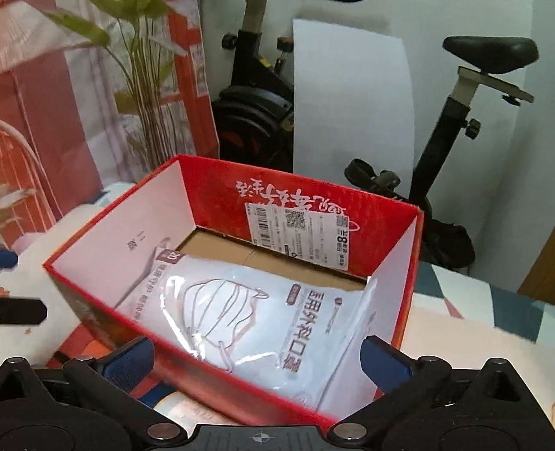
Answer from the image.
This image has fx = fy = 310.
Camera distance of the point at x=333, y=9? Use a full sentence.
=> The distance from the camera to the point at x=333, y=9 is 864 millimeters.
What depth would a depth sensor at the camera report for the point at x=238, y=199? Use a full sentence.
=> From the lens, the point at x=238, y=199 is about 391 millimeters away.
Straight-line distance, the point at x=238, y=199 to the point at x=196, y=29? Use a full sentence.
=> A string stretched from the point at x=238, y=199 to the point at x=196, y=29 would measure 585 millimeters.
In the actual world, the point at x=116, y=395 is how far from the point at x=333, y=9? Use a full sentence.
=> A string stretched from the point at x=116, y=395 to the point at x=333, y=9 would measure 1131 millimeters.
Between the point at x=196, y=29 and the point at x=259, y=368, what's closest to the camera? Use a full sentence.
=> In this photo, of the point at x=196, y=29 and the point at x=259, y=368, the one closer to the camera is the point at x=259, y=368.
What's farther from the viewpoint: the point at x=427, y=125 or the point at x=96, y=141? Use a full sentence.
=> Of the point at x=427, y=125 and the point at x=96, y=141, the more remote from the camera is the point at x=427, y=125.
